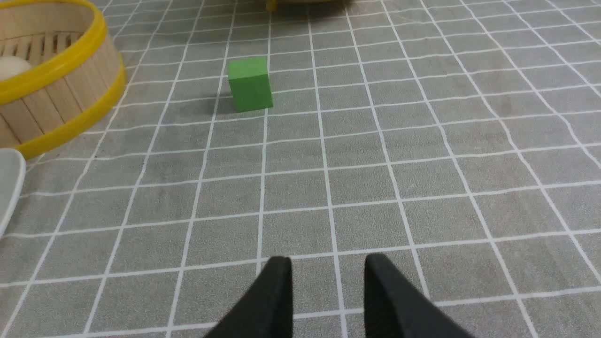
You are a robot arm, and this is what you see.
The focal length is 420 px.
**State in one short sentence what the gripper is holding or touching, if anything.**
The gripper is empty and isn't touching anything.

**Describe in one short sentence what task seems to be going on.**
The gripper seems to be set up to pick up a small object from the tiled surface, though no grasp has started yet.

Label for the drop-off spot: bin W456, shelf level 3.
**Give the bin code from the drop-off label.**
W456

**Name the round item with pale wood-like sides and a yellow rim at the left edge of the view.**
a round basket or bowl-like container

**Please tell me the depth of the green cube at [250, 85] as seen from the camera.**
I'd say 39.3 centimeters.

